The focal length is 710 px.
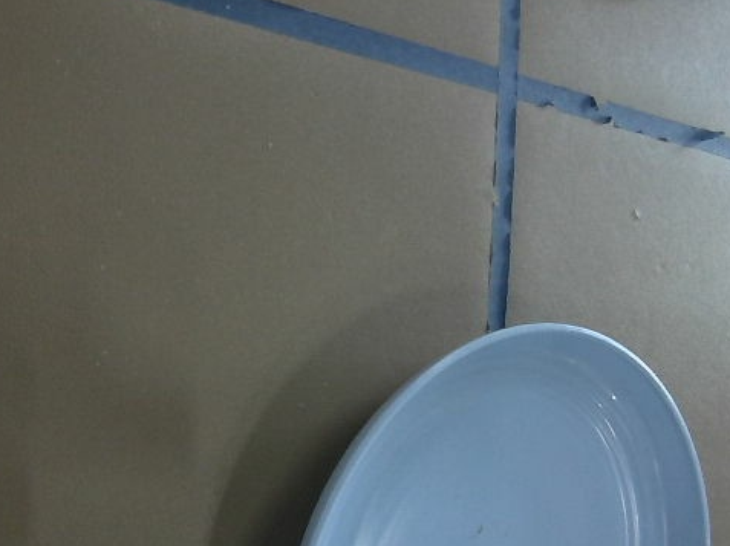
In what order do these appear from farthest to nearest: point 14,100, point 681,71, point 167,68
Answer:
point 681,71 → point 167,68 → point 14,100

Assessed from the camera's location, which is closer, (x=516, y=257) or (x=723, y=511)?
(x=516, y=257)

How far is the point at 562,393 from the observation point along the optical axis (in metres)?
0.272

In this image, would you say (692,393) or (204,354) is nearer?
(204,354)

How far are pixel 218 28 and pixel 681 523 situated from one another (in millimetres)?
264

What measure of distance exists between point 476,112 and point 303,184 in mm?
78

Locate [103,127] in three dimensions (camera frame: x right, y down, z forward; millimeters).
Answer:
(-70, -39, 191)

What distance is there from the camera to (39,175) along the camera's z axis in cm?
18.1

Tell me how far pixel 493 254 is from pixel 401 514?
0.327ft

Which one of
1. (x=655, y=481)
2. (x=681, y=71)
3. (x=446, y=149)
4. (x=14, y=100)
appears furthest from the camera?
(x=681, y=71)

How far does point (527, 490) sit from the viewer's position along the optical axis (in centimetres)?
26.6

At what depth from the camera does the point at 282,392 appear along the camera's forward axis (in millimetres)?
217

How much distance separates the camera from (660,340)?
320 millimetres

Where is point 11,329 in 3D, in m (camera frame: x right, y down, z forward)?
(-0.089, 0.014, 0.176)

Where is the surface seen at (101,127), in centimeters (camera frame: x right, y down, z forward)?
(-7.0, -3.9, 19.1)

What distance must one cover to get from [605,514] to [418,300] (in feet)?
0.419

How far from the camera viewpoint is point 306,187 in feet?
0.736

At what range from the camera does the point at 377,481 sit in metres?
0.222

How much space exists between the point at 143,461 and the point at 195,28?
0.123m

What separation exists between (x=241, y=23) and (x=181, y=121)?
0.036 m

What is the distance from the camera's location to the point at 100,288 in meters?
0.189

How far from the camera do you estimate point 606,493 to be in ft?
0.953

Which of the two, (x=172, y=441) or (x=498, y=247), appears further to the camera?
(x=498, y=247)
